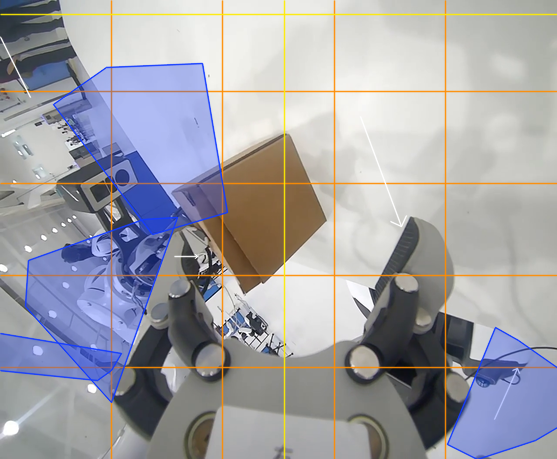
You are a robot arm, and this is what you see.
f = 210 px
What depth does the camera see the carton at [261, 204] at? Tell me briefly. In this image, the depth of the carton at [261, 204] is roughly 0.148m.
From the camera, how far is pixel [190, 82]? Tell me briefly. From the viewpoint of this photo, pixel [190, 82] is 0.205m away.
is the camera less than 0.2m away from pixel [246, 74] yes
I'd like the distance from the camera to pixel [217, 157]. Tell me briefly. The z-distance from the camera to pixel [217, 157] is 0.255m.
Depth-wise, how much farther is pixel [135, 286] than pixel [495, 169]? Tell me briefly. From the camera, pixel [135, 286] is more distant than pixel [495, 169] by 0.140m.
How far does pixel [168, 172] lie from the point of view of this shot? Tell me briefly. Pixel [168, 172] is at a depth of 0.466m.
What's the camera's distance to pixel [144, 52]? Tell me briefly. The camera is separated from pixel [144, 52] by 0.234m.
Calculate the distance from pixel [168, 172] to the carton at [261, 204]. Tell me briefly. The distance separating pixel [168, 172] and the carton at [261, 204] is roughly 0.418m.
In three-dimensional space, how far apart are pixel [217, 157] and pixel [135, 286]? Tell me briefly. The distance of pixel [217, 157] from pixel [135, 286] is about 0.178m.
